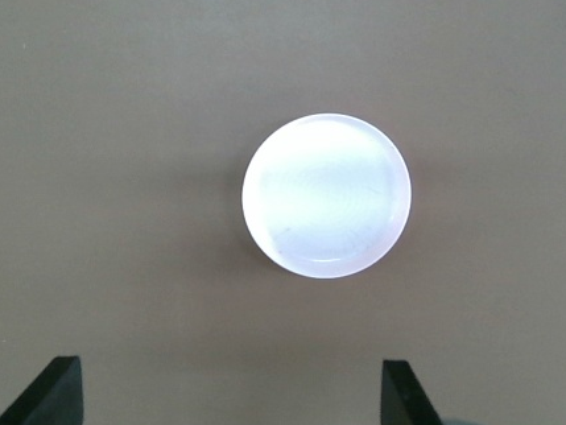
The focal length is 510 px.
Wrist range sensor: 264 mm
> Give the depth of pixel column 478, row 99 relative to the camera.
About 55.8 cm from the camera.
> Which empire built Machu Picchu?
Machu Picchu was built by the Inca Empire.
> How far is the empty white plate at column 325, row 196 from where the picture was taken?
Close to 57.7 cm.
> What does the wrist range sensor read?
The wrist range sensor reads 264 mm.
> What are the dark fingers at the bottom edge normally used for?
Gripping and holding objects
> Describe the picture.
A round white plate-like object sits on a plain grey-brown surface, with two dark gripper fingers showing at the bottom edge.
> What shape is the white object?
Round
